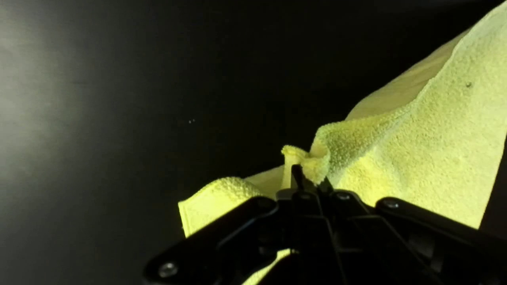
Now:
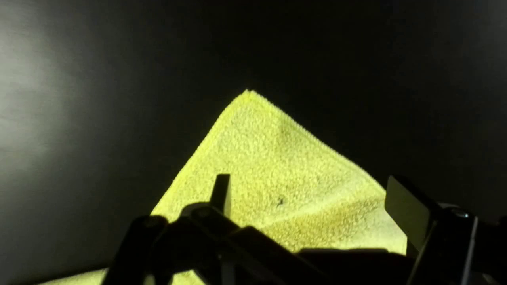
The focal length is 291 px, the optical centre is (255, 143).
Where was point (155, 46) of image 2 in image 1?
[334, 30]
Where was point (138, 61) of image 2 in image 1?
[320, 42]
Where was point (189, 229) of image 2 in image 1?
on the gripper
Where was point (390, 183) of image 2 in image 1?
on the gripper
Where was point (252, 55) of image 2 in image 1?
[401, 34]
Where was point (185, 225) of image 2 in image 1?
on the gripper
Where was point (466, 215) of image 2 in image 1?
on the gripper
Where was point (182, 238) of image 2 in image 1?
on the gripper
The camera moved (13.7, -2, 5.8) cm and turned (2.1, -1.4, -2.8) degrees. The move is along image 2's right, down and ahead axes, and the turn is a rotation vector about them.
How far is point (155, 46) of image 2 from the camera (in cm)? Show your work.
Match in image 1: (334, 30)
Lens distortion: small
With the camera's turn undone = (334, 30) rotated by (-2.1, 1.4, 2.8) degrees = (346, 45)
Disparity in x = 346 − 155 = 191 px
Pixels from centre = 346 − 255 = 91 px
Depth = (focal length × move right − pixels from centre × move ahead) / disparity = (291 × 13.7 − 91 × 5.8) / 191 = (3986.7 − 527.8) / 191 = 3458.9 / 191 = 18.1 cm
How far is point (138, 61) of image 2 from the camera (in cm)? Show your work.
Match in image 1: (320, 42)
Lens distortion: small
With the camera's turn undone = (320, 42) rotated by (-2.1, 1.4, 2.8) degrees = (331, 57)
Disparity in x = 331 − 138 = 193 px
Pixels from centre = 331 − 255 = 76 px
Depth = (focal length × move right − pixels from centre × move ahead) / disparity = (291 × 13.7 − 76 × 5.8) / 193 = (3986.7 − 440.8) / 193 = 3545.9 / 193 = 18.4 cm
